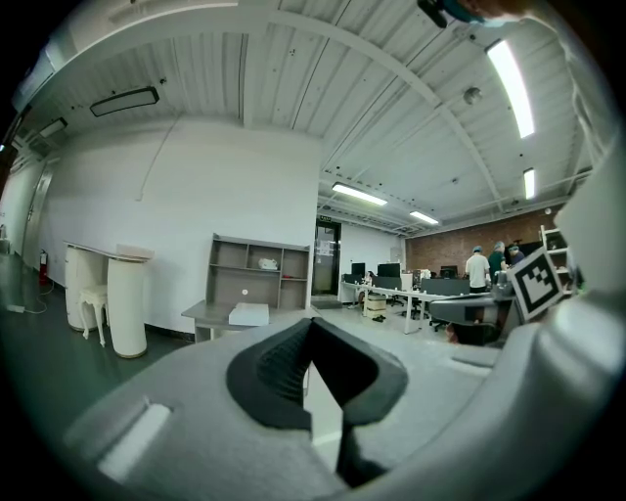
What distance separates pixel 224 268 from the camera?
1.22 metres

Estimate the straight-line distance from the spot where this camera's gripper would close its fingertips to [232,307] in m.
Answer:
1.27

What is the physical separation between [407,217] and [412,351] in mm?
3958

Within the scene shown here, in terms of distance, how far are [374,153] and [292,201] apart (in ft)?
5.37

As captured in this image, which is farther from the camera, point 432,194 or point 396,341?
point 432,194

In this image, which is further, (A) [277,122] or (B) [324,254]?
(B) [324,254]

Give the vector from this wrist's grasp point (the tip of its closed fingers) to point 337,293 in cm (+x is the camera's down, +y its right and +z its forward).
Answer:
(130.4, 72.2, 434.4)

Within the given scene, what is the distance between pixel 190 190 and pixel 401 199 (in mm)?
4088

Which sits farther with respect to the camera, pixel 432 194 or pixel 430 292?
pixel 432 194

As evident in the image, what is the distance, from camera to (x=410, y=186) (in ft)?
8.95

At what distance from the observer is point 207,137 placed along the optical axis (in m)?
1.24

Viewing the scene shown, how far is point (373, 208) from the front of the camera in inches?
152.55

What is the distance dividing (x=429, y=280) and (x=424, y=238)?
3.74 metres

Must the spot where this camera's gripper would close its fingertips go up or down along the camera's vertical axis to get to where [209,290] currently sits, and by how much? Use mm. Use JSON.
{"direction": "down", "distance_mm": 299}

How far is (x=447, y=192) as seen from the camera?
102.40 inches

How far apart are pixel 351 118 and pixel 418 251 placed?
209.56 inches

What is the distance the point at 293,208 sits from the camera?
1529 millimetres

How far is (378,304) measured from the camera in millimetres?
3224

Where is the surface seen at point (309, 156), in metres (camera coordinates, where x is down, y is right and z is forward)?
(-1.181, -0.061, 1.685)

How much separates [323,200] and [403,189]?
6.101 ft

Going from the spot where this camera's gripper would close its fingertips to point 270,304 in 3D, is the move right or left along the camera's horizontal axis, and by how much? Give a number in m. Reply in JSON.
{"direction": "left", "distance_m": 0.428}

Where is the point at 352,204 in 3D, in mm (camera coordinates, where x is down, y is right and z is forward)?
(-1163, 975, 3622)

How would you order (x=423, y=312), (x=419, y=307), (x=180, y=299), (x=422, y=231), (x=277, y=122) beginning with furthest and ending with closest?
(x=422, y=231) > (x=419, y=307) > (x=423, y=312) > (x=277, y=122) > (x=180, y=299)

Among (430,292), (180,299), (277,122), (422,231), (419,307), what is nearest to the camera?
(180,299)

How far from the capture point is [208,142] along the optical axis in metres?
1.24

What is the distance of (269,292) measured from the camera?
4.408 ft

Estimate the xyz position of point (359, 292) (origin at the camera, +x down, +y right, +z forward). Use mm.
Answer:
(1392, 1467, 4602)
